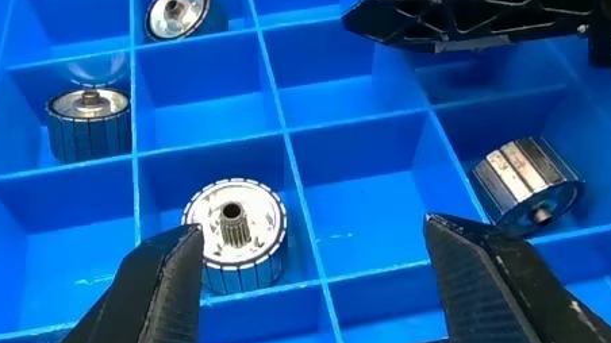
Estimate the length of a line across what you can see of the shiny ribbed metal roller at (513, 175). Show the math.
Real size ≈ 3.2 cm
Edge pixels: (491, 151), (555, 219)
Size in pixels = √((555 - 491)² + (219 - 151)²) = 93 px
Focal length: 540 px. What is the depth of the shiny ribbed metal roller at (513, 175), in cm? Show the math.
Depth = focal length · real size / size in pixels = 540 · 3.2 / 93 = 18.6 cm
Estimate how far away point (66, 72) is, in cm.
21.3
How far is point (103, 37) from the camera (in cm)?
26.3
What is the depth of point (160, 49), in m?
0.214
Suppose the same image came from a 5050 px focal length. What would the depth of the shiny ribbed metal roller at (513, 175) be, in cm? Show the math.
Depth = focal length · real size / size in pixels = 5050 · 3.2 / 93 = 173.8 cm
